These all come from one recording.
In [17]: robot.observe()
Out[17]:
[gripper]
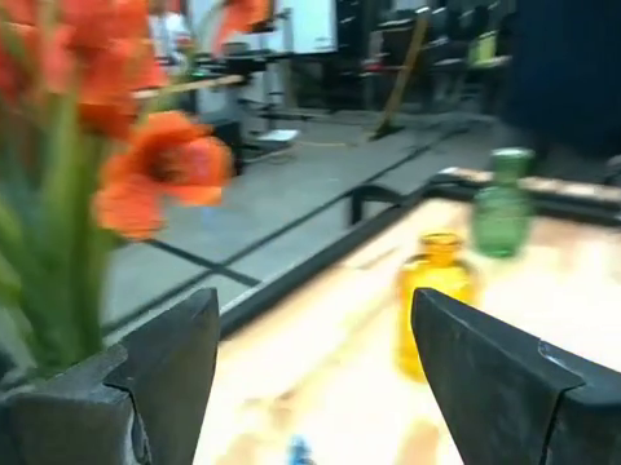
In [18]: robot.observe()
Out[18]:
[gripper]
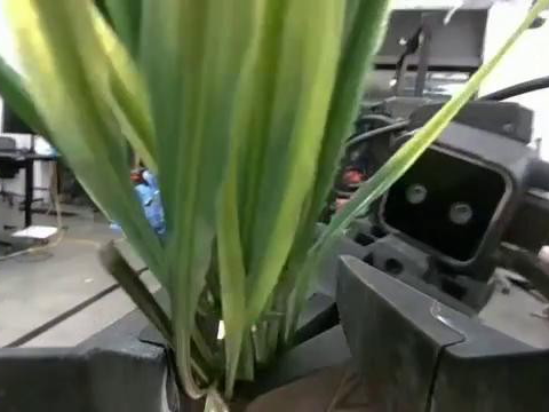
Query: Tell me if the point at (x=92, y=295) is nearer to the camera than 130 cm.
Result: no
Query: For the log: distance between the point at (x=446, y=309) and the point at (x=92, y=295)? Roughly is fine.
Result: 322 cm
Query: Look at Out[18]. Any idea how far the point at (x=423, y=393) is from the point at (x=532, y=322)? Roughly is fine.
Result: 409 cm
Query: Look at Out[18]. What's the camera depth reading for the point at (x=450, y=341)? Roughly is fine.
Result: 6 cm
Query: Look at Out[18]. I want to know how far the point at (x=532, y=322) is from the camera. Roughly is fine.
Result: 337 cm
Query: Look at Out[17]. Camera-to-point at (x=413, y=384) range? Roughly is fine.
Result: 37 cm
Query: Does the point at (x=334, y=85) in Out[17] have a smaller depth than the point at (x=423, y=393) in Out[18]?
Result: no
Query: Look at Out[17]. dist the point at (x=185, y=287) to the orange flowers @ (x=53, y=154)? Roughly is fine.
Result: 213 cm
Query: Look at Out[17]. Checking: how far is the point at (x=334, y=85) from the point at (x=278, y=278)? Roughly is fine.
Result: 535 cm
